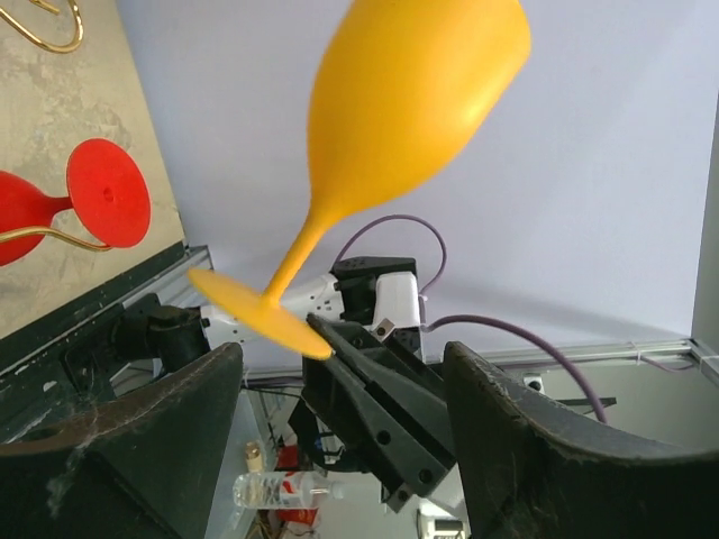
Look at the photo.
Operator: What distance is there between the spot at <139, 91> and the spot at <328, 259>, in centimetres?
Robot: 44.5 centimetres
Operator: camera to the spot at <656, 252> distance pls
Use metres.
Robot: 0.763 metres
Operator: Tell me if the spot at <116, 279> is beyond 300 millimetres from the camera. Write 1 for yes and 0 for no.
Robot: 1
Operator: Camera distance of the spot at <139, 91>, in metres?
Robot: 0.745 metres
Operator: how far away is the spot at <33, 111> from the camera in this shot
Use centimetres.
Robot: 53.6 centimetres
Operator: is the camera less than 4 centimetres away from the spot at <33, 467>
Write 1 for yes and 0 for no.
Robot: 0
